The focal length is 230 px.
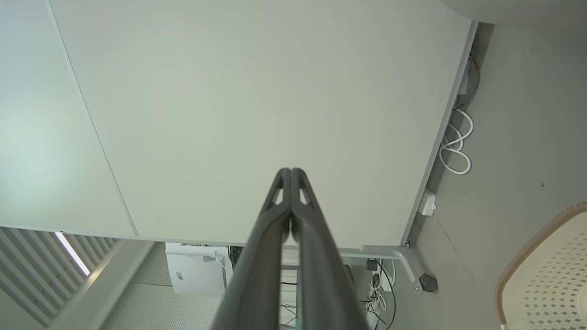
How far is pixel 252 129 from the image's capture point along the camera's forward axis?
736 millimetres

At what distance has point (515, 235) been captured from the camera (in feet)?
1.709

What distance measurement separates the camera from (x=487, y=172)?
0.615m

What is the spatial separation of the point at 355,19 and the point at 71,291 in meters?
3.423

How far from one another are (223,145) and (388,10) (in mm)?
611

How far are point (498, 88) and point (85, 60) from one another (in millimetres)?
1153

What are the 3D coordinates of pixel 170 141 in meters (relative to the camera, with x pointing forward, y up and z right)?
(0.765, 0.080, -0.415)

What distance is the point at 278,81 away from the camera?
2.164 ft

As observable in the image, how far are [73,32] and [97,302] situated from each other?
2.794 metres

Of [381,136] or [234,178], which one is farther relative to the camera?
[234,178]

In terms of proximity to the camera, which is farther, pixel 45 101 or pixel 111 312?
pixel 111 312

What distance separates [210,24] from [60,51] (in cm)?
46.3

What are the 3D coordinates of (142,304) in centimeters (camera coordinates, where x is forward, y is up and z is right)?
(239.0, -150.4, -162.4)

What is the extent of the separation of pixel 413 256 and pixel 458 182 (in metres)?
0.452

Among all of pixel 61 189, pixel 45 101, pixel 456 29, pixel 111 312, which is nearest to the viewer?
pixel 456 29

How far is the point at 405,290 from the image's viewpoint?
1072 mm

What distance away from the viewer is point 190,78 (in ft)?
2.167

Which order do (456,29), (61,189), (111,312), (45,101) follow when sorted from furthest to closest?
(111,312), (61,189), (45,101), (456,29)

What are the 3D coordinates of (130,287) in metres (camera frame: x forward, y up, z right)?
(2.504, -1.381, -1.838)

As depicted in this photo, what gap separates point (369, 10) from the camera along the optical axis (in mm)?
564

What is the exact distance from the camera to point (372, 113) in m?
0.697

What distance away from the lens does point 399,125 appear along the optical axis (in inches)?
28.03

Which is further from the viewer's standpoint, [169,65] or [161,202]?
[161,202]
